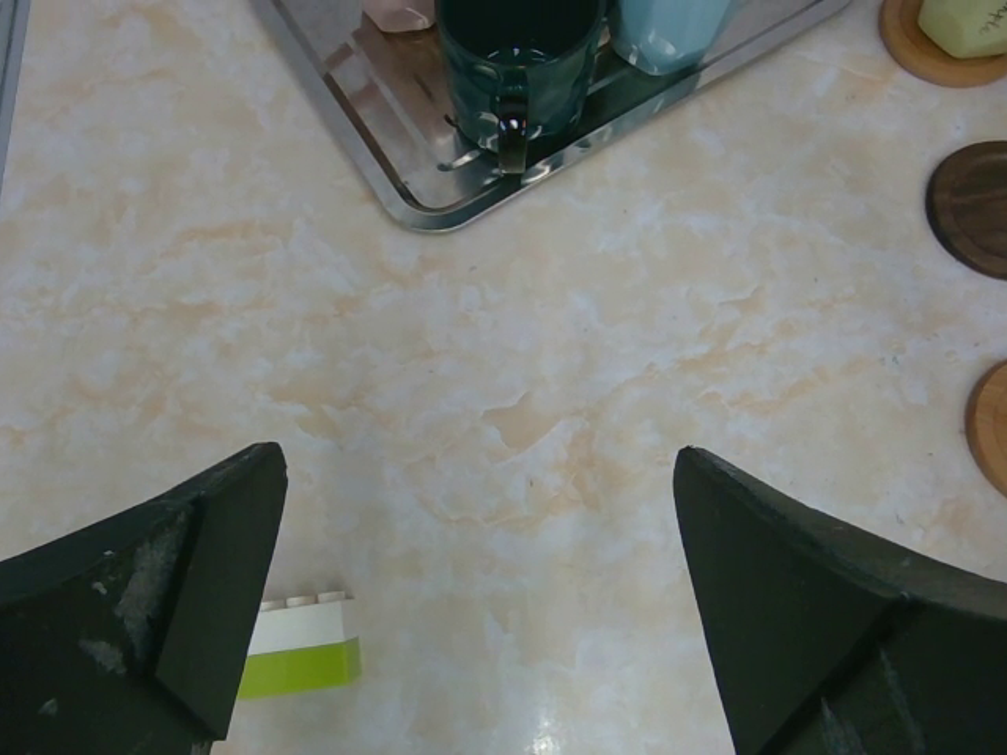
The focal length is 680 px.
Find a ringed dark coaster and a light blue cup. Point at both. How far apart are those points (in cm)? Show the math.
Ringed dark coaster: at (1006, 195), depth ~ 39.3 cm
Light blue cup: at (660, 47), depth ~ 40.1 cm
Difference in the image plane ~ 22.0 cm
Depth difference = 40.1 - 39.3 = 0.8 cm
Straight-line distance = sqrt(difference in the image plane**2 + depth difference**2) = sqrt(22.0**2 + 0.8**2) = 22.0 cm
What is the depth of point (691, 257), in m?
0.399
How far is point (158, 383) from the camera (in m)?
0.395
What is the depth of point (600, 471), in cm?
36.7
